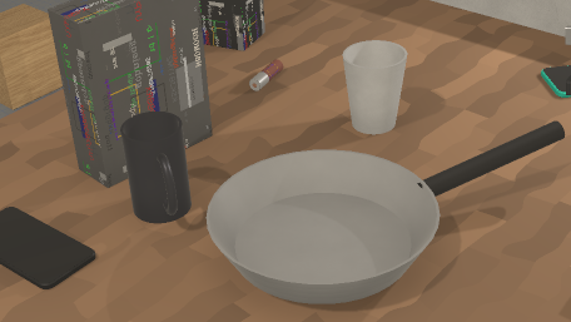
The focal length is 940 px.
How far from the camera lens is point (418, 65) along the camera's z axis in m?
1.345

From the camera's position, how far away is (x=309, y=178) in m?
1.079

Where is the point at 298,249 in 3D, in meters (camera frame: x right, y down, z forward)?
(0.014, 0.094, 0.991)

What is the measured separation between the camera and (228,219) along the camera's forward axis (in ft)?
3.326

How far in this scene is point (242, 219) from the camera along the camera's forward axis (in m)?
1.034

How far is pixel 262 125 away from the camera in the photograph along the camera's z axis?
1.222m

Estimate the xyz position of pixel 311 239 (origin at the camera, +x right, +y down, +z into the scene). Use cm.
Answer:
(2.7, 8.4, 100.5)

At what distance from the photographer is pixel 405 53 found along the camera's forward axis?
3.812 ft

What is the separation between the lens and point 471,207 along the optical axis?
1.051 m

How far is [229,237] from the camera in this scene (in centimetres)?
99.9

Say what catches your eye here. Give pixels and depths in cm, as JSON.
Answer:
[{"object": "cup", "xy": [375, 84], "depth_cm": 114.5}, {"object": "pan", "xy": [339, 218], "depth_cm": 103.6}, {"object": "battery", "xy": [266, 75], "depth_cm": 130.7}]
